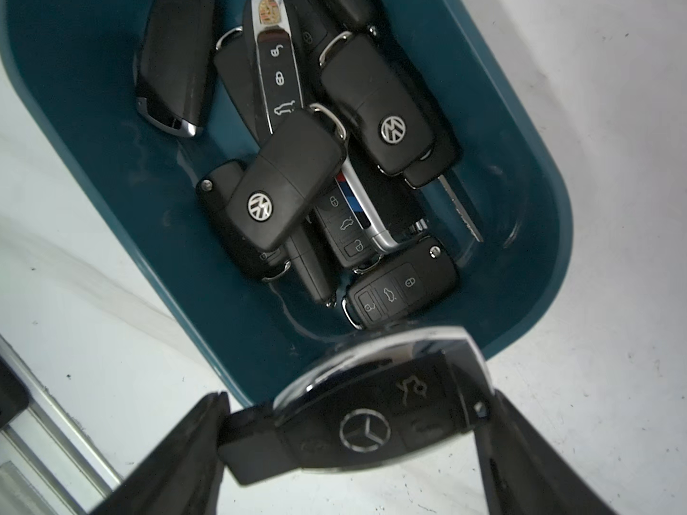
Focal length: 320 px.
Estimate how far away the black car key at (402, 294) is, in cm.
17.1
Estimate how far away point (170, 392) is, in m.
0.216
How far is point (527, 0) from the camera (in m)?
0.182
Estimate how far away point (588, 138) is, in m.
0.189
